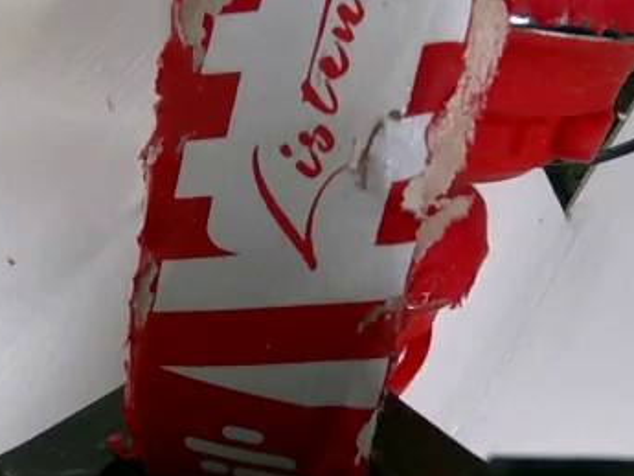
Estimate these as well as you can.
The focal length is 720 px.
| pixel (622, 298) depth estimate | 49.1 cm |
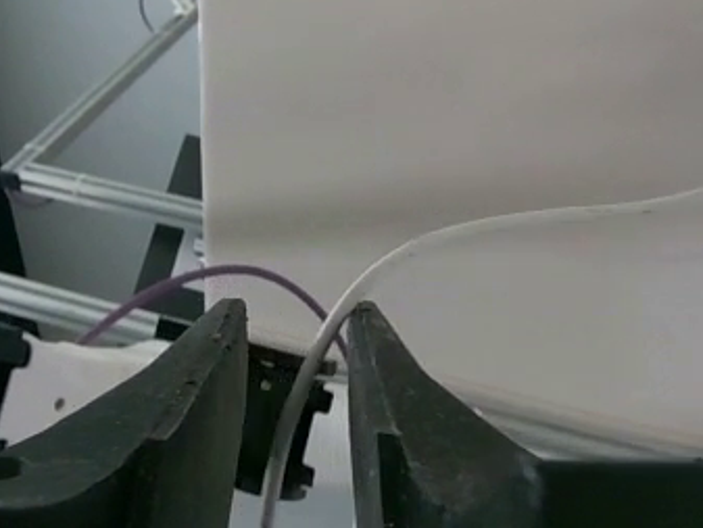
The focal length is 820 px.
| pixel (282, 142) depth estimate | 73.7 cm |
